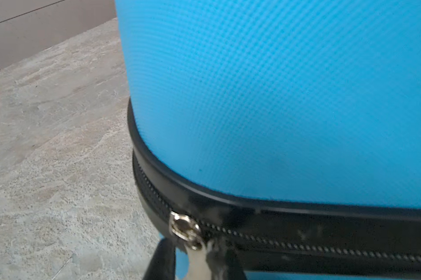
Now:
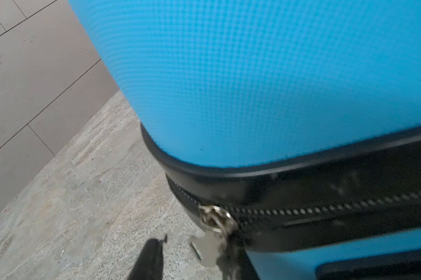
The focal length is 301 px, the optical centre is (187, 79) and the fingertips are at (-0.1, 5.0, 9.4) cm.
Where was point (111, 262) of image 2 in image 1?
[26, 178]
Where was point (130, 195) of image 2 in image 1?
[61, 130]
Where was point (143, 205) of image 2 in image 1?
[70, 141]
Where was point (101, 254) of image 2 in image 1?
[19, 168]
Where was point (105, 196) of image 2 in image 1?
[38, 123]
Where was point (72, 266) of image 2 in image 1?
out of view
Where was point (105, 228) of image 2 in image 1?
[29, 149]
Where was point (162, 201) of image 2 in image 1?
[88, 144]
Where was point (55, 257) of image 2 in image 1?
out of view
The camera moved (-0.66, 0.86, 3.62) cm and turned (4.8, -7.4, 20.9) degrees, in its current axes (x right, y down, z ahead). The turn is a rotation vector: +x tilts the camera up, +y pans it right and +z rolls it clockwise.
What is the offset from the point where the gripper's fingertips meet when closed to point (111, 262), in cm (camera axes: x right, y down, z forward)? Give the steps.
Match in image 1: (26, 178)
Lens distortion: small, but non-square pixels can throw off triangulation
Depth ≈ 24.6 cm
Right of the camera ≈ -6.1 cm
Down from the camera ≈ 13.9 cm
From the fingertips = (right, down, depth) - fingertips = (-6.1, 13.9, 24.6) - (-0.1, 5.0, 9.4) = (-6.0, 8.9, 15.2) cm
If I closed now, would that point be between the fingertips? no
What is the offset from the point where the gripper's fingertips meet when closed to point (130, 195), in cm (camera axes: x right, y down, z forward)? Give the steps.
Match in image 1: (61, 130)
Lens distortion: small
Without the rotation = (61, 130) rotated by (-4.8, 7.4, -20.9) degrees = (132, 188)
Parallax in y = 188 - 195 = -7 px, too small to triangulate
Depth ≈ 30.2 cm
Right of the camera ≈ -5.7 cm
Down from the camera ≈ 10.9 cm
From the fingertips = (right, down, depth) - fingertips = (-5.7, 10.9, 30.2) - (-0.1, 5.0, 9.4) = (-5.6, 5.9, 20.8) cm
If I closed now, would that point be between the fingertips? no
